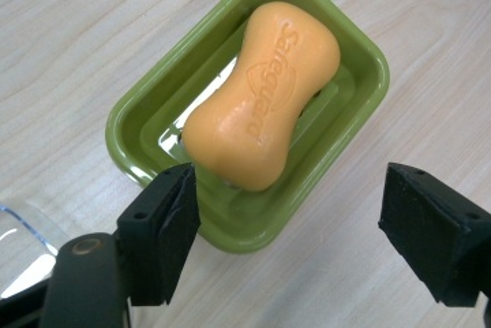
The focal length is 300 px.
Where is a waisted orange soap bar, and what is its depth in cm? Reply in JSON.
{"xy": [239, 126], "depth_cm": 12.9}
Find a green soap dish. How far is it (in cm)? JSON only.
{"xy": [244, 216], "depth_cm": 16.0}
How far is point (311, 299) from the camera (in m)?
0.174
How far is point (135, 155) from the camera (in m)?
0.134
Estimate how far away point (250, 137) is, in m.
0.129
